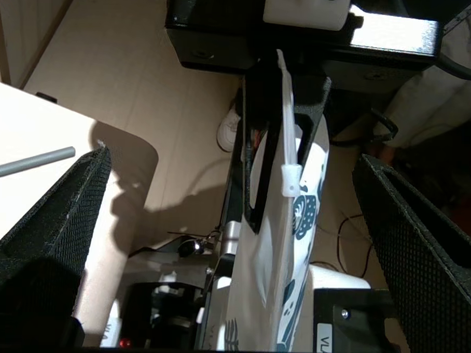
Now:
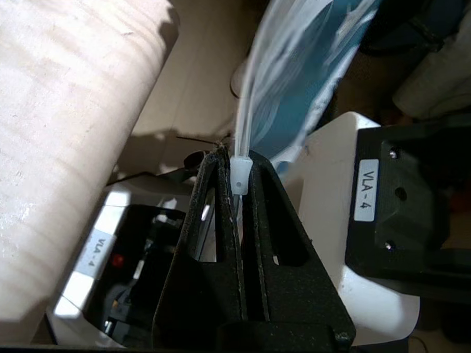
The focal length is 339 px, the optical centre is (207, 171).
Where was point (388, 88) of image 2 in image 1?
[369, 120]
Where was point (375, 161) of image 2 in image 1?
[329, 327]
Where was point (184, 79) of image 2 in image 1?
[173, 141]
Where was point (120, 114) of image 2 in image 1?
[112, 263]
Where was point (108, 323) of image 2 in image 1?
out of view
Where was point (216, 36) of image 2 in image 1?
[198, 94]
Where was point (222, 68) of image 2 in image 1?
[208, 124]
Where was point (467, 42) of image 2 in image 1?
[433, 77]
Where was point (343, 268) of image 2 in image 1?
out of view
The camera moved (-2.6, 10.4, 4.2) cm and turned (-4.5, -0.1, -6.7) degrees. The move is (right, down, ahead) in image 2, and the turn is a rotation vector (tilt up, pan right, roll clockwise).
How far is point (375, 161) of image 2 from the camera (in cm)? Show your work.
Match in image 1: (329, 327)
Lens distortion: small
Without the rotation = (329, 327) rotated by (4.5, 0.1, 6.7) degrees = (309, 309)
Shift in y = 309 − 161 = 148 px
Pixels from centre = 309 − 171 = 138 px
Depth = (focal length × move down − pixels from centre × move ahead) / shift = (339 × 10.4 − 138 × 4.2) / 148 = (3525.6 − 579.6) / 148 = 2946 / 148 = 19.9 cm
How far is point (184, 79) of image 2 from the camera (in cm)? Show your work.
Match in image 1: (173, 141)
Lens distortion: small
Without the rotation = (173, 141) rotated by (4.5, 0.1, 6.7) degrees = (179, 110)
Shift in y = 110 − 79 = 31 px
Pixels from centre = 110 − 171 = -61 px
Depth = (focal length × move down − pixels from centre × move ahead) / shift = (339 × 10.4 − (-61) × 4.2) / 31 = (3525.6 − (-256.2)) / 31 = 3781.8 / 31 = 122.0 cm
